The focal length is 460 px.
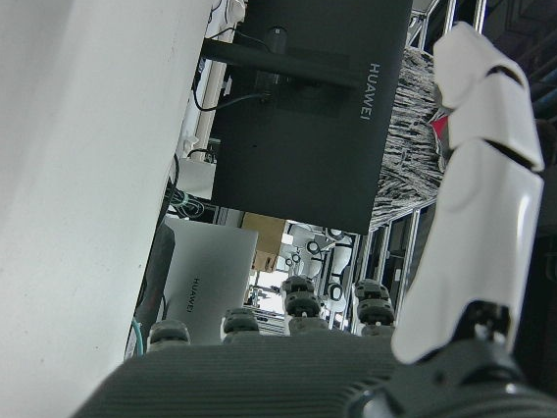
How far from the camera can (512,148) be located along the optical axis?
98 millimetres

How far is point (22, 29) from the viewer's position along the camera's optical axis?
253 millimetres

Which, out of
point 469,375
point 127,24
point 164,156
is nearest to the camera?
point 469,375

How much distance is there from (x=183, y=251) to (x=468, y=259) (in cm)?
91.4

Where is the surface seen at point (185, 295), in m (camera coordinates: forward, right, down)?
(0.943, -0.193, 0.181)

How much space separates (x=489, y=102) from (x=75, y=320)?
0.405 m

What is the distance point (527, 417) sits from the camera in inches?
2.63

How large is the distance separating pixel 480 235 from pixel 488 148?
0.020 metres

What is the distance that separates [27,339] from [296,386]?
0.312 m

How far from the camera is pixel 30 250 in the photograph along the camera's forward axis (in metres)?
0.309

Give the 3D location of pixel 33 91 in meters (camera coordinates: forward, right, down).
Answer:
(0.277, -0.151, -0.072)

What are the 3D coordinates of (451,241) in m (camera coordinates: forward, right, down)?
(0.091, 0.034, 0.006)

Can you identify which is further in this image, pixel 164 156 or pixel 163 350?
pixel 164 156

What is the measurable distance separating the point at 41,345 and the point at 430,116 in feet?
4.423

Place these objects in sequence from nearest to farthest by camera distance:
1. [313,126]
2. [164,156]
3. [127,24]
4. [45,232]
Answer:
[45,232] → [127,24] → [164,156] → [313,126]

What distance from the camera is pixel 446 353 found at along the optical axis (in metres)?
0.081

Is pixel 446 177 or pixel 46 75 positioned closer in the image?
pixel 446 177

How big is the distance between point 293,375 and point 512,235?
50mm

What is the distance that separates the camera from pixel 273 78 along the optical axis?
88.3 centimetres

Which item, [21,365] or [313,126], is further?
[313,126]

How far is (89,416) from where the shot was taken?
81 mm

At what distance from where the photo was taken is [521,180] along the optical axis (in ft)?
0.302

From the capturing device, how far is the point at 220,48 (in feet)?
2.591
